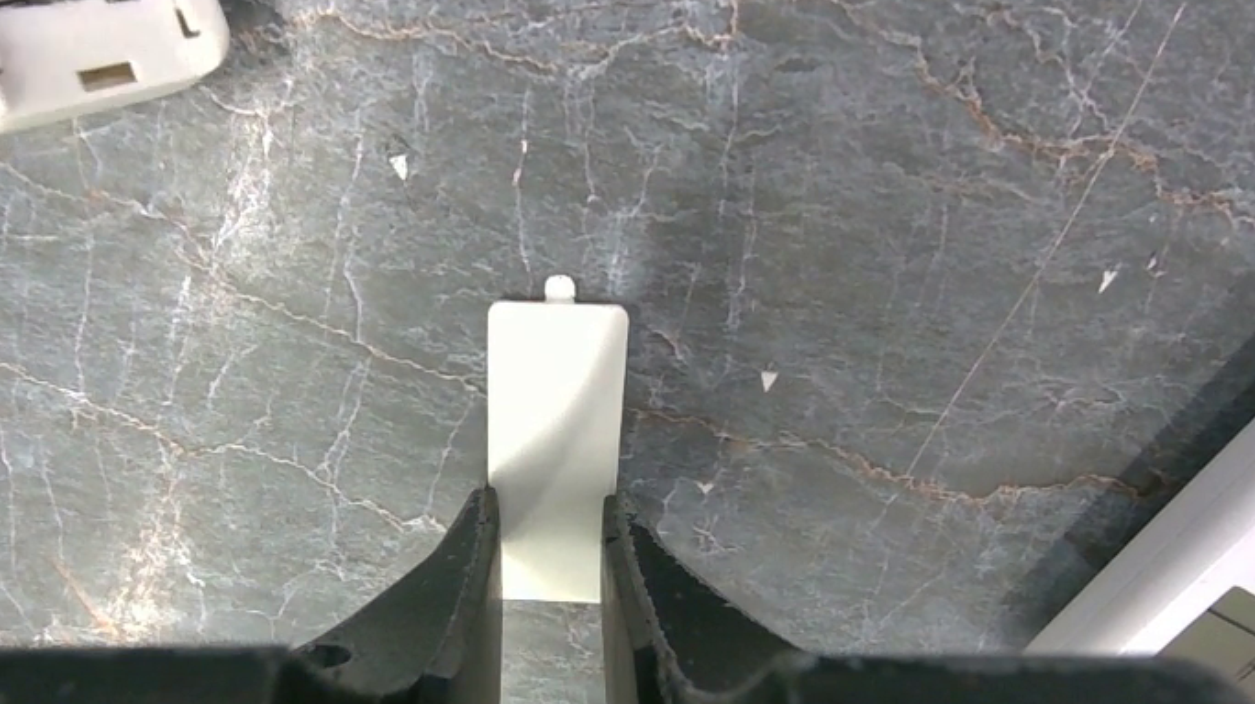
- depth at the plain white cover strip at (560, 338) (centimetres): 13.7
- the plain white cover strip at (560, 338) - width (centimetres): 2.4
